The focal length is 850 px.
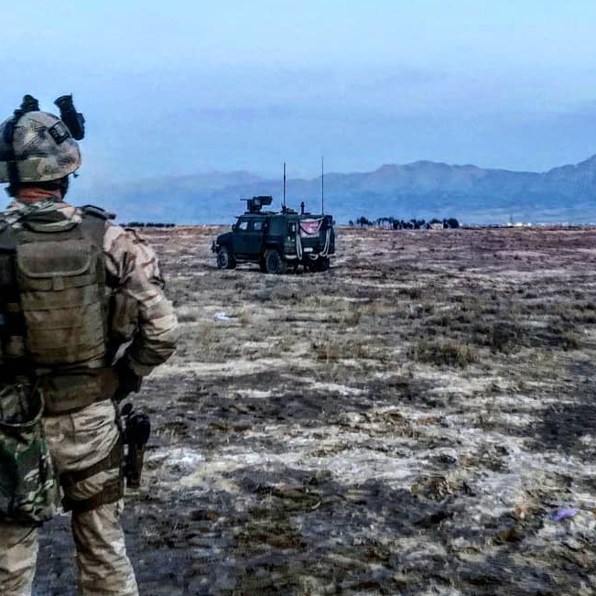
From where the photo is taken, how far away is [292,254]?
2481 cm

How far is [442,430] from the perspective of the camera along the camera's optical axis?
8.11 m

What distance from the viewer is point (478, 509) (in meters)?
5.97

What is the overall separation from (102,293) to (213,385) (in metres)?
6.89

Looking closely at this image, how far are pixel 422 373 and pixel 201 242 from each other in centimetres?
3466

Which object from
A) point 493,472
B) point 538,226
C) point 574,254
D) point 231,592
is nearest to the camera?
point 231,592

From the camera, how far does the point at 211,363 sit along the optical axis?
1154 centimetres

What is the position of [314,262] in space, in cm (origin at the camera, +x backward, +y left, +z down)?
(-2545, -48, -107)

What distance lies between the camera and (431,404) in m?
9.19

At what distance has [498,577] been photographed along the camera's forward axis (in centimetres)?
487

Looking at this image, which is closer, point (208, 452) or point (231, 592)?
point (231, 592)

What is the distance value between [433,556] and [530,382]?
18.4 feet

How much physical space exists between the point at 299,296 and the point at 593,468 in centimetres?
1277

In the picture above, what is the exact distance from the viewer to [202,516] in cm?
578

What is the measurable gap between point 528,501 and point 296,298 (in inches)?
510

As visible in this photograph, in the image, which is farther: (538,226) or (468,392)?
(538,226)

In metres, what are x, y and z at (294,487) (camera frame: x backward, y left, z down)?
(-6.43, 0.03, 1.39)

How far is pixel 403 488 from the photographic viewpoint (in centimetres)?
644

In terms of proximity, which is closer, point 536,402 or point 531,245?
point 536,402

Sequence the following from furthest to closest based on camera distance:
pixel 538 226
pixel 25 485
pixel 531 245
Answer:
pixel 538 226
pixel 531 245
pixel 25 485

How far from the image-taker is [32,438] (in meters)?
3.12

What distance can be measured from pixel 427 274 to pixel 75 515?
2272cm

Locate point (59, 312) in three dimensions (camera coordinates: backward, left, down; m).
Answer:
(-3.13, 0.88, 0.05)
